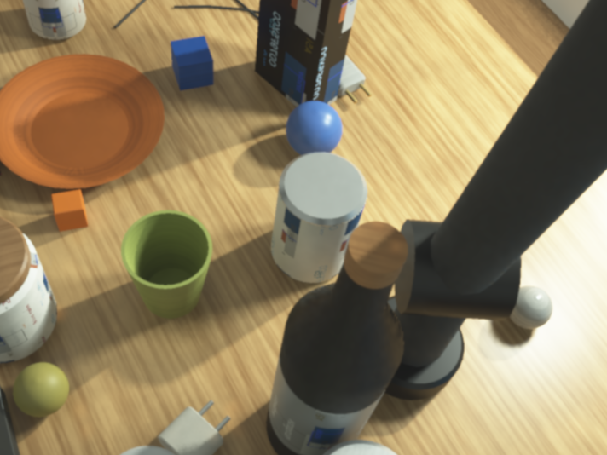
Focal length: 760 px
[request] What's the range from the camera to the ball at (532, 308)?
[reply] 673 millimetres
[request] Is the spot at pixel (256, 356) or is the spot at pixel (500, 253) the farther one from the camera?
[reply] The spot at pixel (256, 356)
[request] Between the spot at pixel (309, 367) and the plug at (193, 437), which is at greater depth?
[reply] The plug at (193, 437)
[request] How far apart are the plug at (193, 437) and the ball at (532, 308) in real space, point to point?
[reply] 313 millimetres
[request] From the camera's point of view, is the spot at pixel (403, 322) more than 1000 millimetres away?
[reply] No
